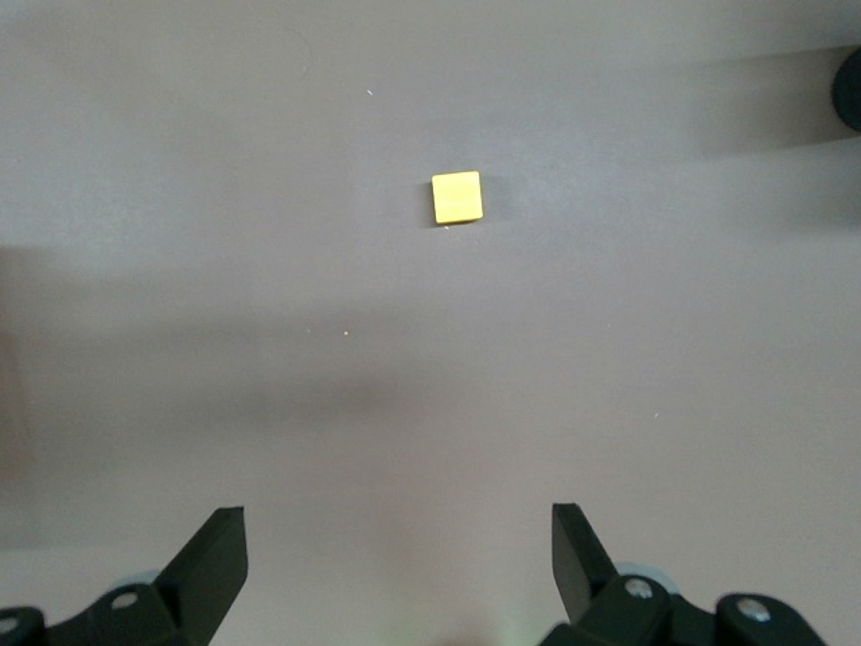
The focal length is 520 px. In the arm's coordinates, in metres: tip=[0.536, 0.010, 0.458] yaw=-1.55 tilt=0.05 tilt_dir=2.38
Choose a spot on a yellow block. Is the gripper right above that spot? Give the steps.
Yellow block: pixel (455, 189)
Where the gripper would land: (435, 315)
Gap right in the picture ≈ 0.024 m
Gap up in the picture ≈ 0.142 m
Picture right, in the arm's axes = (cos(yaw), sin(yaw)) = (cos(-1.55), sin(-1.55)) = (0.021, -1.000)
Picture up, in the arm's axes = (-sin(yaw), cos(yaw)) = (1.000, 0.021)
Move = gap right × picture right + gap up × picture up = 0.024 × (0.021, -1.000) + 0.142 × (1.000, 0.021) = (0.143, -0.021) m
Target = tip + move = (0.536, 0.010) + (0.143, -0.021) = (0.679, -0.011) m
Length of the move = √(0.143² + (-0.021)²) = 0.145 m
Lined up (within 0.02 m)? 0.145 ≥ 0.02, so no
